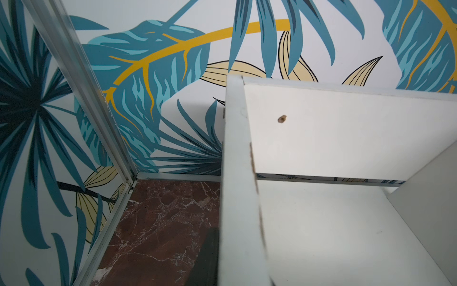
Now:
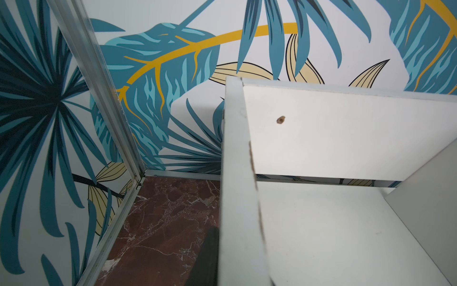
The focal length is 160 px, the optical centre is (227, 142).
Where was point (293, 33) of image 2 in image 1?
[285, 29]
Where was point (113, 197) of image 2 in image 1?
[104, 203]
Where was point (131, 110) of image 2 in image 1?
[120, 112]
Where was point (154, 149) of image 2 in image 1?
[145, 151]
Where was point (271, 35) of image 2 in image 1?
[263, 32]
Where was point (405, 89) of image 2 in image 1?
[397, 86]
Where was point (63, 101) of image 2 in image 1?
[44, 105]
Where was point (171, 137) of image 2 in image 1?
[163, 139]
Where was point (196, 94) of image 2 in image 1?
[187, 94]
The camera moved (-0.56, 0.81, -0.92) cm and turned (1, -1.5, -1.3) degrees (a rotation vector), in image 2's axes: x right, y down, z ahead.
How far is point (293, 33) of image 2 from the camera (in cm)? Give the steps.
Same point in image 1: (285, 29)
Lens distortion: small, but non-square pixels can throw off triangulation
Depth by eye ≈ 29.1 cm
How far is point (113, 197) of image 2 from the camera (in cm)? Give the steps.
Same point in image 1: (104, 203)
Lens distortion: small
Corrected for the turn = (104, 203) rotated by (-1, 1.5, 1.3) degrees = (108, 202)
Shift in x = 108 - 113 = -5 px, too small to triangulate
Depth by eye ≈ 43.0 cm
